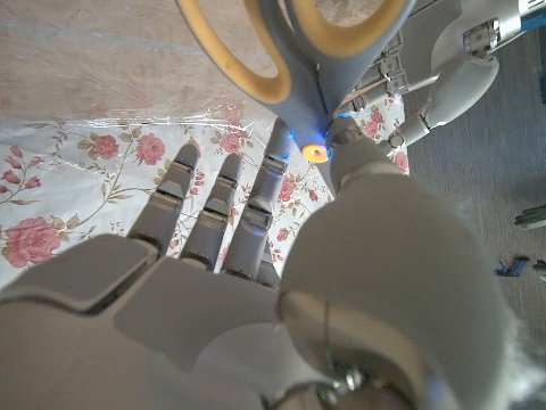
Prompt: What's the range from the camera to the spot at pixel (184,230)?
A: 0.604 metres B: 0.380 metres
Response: A

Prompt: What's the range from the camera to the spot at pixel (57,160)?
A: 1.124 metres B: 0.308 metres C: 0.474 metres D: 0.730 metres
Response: C

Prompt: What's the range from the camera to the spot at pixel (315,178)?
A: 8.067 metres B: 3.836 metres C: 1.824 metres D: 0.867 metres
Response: D

